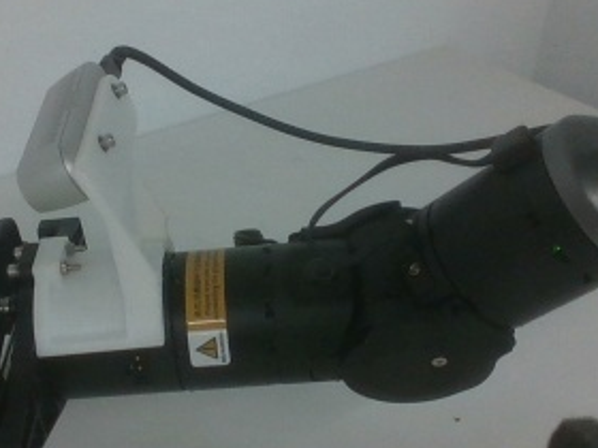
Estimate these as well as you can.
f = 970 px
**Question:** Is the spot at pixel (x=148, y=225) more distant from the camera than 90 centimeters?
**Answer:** No

